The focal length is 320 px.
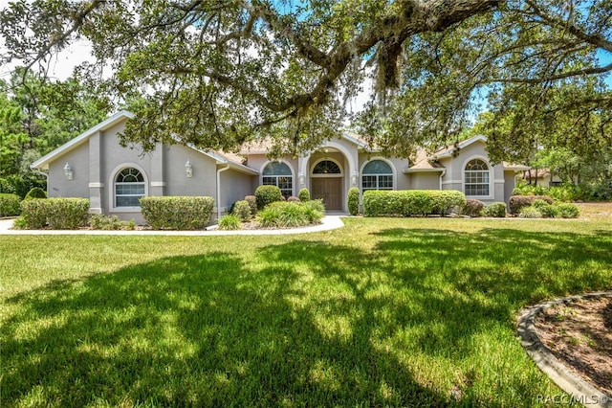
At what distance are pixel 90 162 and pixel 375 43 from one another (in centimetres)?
1476

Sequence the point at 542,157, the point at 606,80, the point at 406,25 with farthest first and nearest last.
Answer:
the point at 542,157
the point at 606,80
the point at 406,25

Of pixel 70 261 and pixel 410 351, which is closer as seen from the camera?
pixel 410 351

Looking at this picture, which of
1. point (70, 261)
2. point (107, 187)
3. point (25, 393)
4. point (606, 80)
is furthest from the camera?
point (107, 187)

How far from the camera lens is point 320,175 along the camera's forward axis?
70.9 ft

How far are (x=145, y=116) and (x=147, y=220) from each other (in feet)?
22.2

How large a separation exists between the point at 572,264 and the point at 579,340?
3.81 meters

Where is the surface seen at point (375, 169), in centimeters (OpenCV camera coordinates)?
(447, -225, 2038)

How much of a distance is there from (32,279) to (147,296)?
9.52ft

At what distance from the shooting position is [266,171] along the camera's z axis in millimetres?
20359

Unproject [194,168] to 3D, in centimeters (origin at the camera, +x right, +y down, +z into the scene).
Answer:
(-527, -170, 1495)

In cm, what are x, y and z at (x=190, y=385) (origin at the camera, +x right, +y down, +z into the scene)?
(-92, 145, 254)

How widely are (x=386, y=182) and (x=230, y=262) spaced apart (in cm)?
1534

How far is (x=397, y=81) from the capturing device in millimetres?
5664

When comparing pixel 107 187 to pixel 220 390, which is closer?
pixel 220 390

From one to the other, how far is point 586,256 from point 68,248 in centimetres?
1306

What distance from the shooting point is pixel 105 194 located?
49.3ft

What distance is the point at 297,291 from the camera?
193 inches

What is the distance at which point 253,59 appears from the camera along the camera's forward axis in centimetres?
753

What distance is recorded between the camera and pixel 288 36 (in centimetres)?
587

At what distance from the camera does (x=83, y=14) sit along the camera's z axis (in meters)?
6.08

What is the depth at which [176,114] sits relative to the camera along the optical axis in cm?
821

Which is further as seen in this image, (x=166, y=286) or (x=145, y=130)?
(x=145, y=130)
